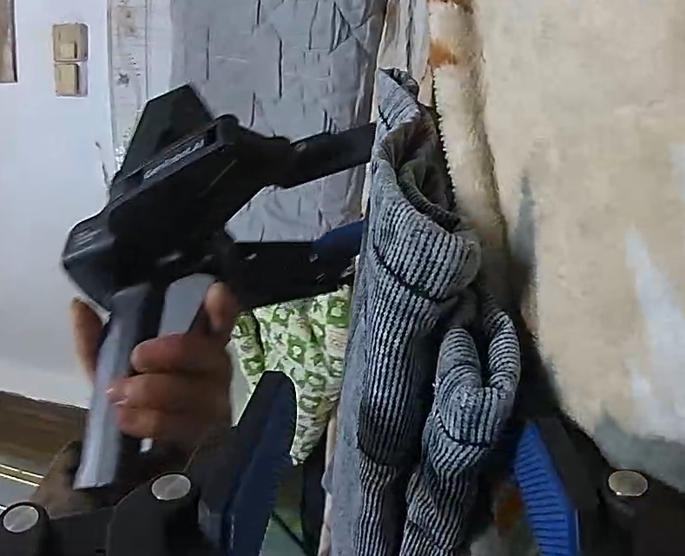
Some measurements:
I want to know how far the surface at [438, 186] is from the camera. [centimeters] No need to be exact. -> 13 centimeters
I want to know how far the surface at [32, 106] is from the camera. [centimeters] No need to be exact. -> 109 centimeters
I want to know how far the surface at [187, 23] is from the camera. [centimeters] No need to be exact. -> 69 centimeters
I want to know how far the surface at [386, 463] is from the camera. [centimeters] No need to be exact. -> 13 centimeters
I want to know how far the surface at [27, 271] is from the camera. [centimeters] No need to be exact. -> 134 centimeters
